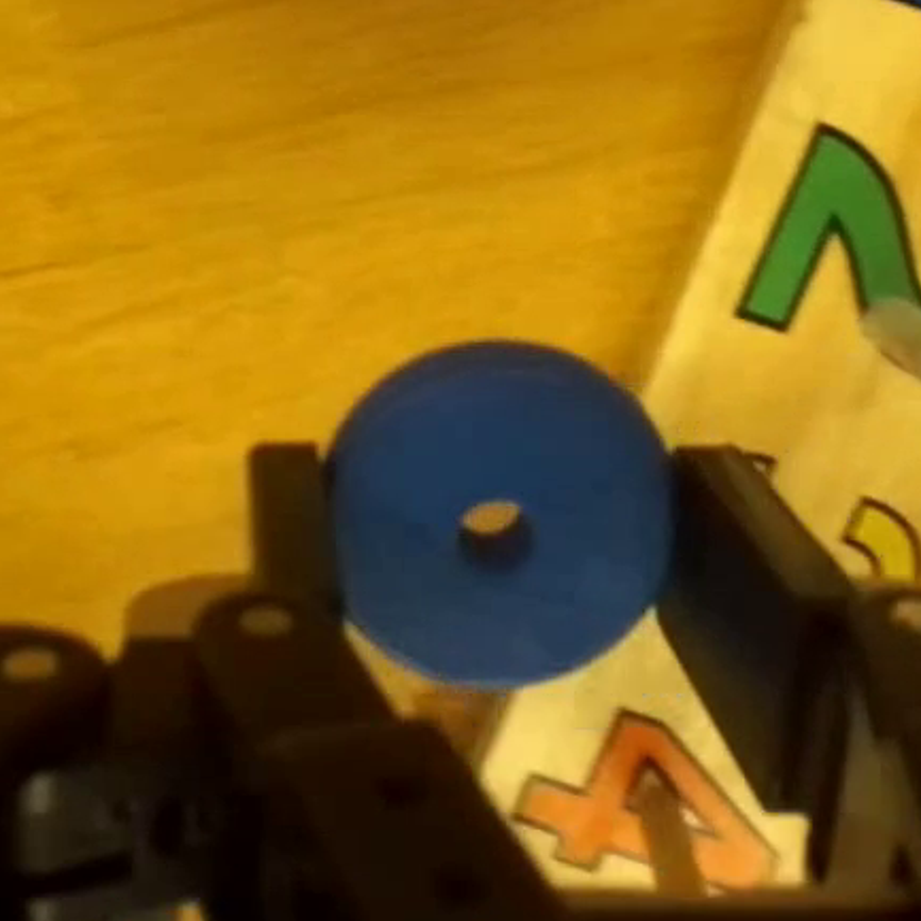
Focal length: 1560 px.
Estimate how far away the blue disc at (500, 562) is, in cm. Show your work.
Actual size: about 3.6 cm
Edges: (500, 343), (500, 688)
Size in pixels = 688 - 343 = 345 px
Depth = focal length * actual size / size in pixels = 1560 * 3.6 / 345 = 16.3 cm
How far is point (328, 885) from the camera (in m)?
0.090
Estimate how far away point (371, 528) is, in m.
0.163
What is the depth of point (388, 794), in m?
0.096
